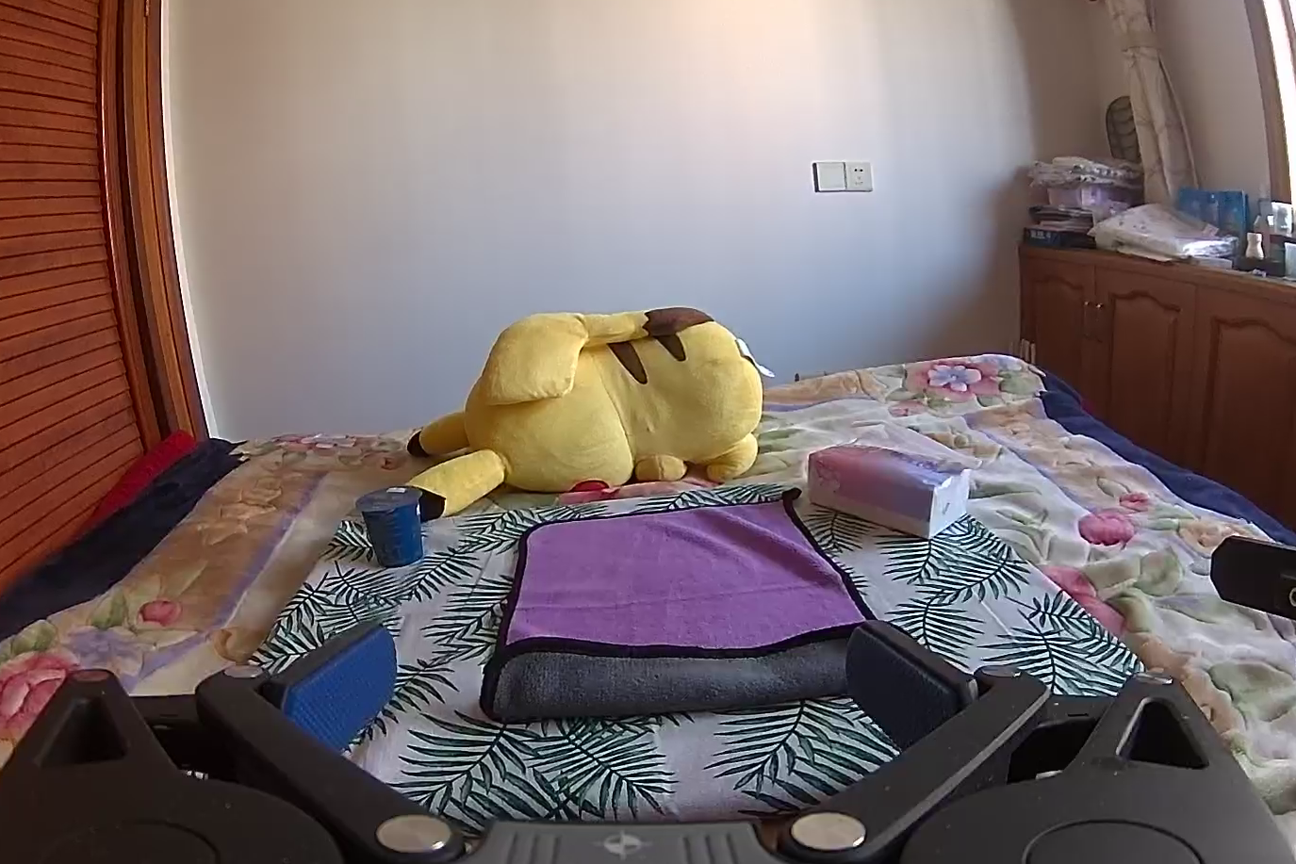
[request] In camera depth, does carrying the yellow plush toy to the purple towel seen at (676,578) take it farther from the lens or closer to the lens?
[reply] closer
[request] Is the tissue pack skinnier than 0.1 m? (yes/no)
[reply] yes
[request] which direction does the small blue cup need to be dragged to reach the yellow plush toy, right or left?
[reply] right
[request] To get to the yellow plush toy, must the tissue pack move right or left in the picture?
[reply] left
[request] If the robot picked up the purple towel seen at (676,578), which horizontal direction would it need to carry it to reach the tissue pack?
[reply] right
